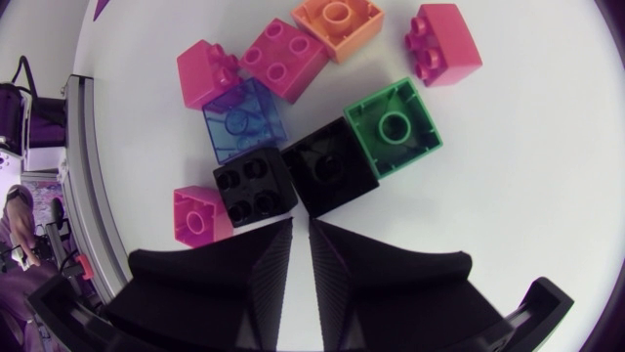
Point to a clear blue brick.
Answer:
(247, 116)

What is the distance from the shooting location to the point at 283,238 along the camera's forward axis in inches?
3.85

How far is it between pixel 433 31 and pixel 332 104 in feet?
0.20

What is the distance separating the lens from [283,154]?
0.09 meters

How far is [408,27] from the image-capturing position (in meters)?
0.10

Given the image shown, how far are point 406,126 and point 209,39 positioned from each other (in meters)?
0.13

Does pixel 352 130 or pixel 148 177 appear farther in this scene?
pixel 148 177

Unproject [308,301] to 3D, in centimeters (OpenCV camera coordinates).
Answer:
(0.2, 8.4, 11.8)

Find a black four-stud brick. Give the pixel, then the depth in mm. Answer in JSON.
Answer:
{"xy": [253, 186], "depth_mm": 99}

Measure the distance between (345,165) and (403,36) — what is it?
0.08 meters

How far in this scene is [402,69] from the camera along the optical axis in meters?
0.10

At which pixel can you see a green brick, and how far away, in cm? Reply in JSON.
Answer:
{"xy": [393, 127], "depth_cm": 9.2}

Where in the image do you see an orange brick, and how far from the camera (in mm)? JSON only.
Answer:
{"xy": [336, 18], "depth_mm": 90}

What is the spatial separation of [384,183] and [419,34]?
73mm

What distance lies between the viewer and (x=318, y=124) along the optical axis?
0.362 feet

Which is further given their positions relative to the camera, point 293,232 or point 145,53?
point 145,53

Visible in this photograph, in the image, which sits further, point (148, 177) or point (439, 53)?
point (148, 177)

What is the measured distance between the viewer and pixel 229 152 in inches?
3.98

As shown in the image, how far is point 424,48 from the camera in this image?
0.08 metres

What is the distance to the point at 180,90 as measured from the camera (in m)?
0.13

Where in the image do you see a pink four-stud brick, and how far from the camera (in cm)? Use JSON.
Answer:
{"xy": [283, 59], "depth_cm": 9.2}

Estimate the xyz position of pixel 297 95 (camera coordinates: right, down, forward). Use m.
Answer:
(-0.003, -0.034, 0.107)
